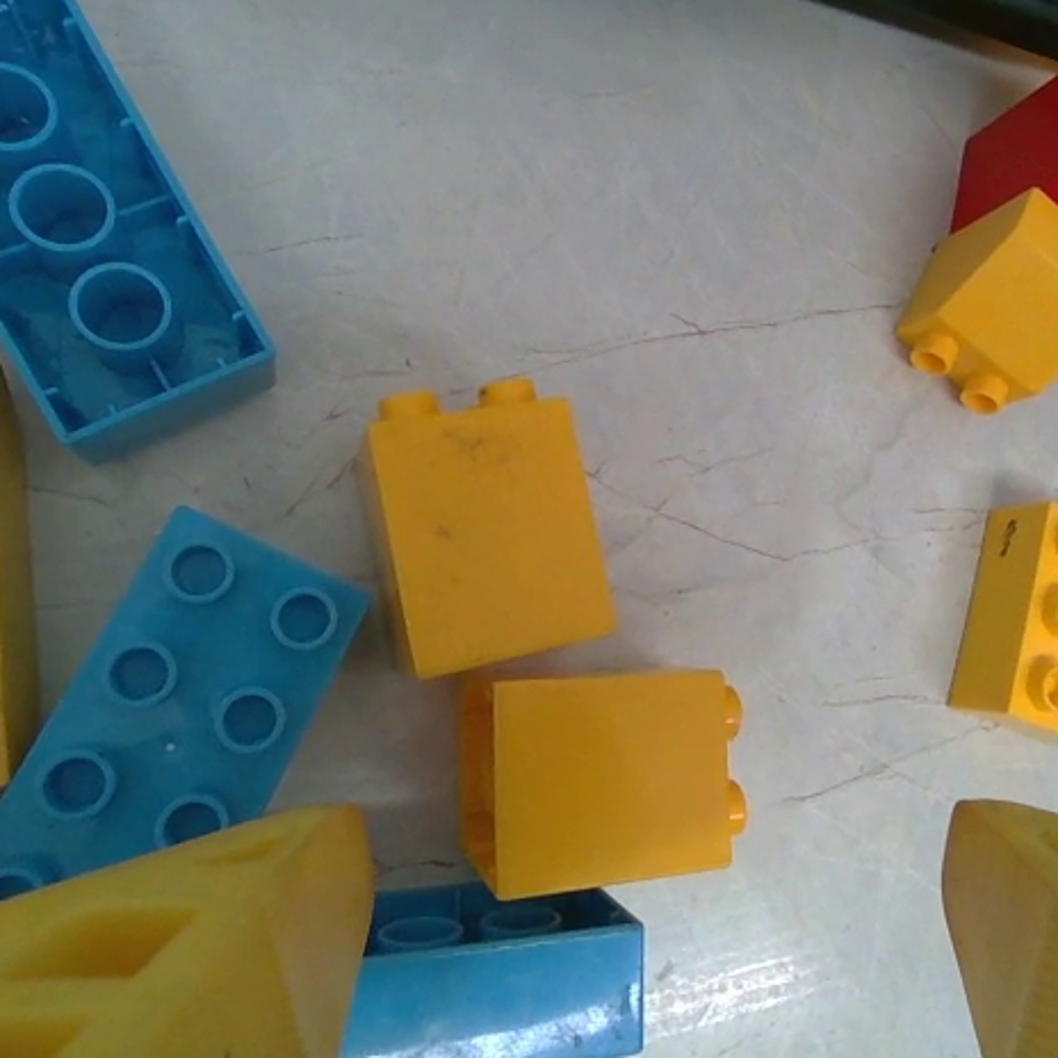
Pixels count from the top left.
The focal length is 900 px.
Assess: is the yellow block brick at 593,778 narrow enough for a finger spread of 6 cm? -> Yep
Moving the yellow block brick at 593,778 toward the yellow lego at 1054,623: is that a move to the left or to the right in this view? -> Right
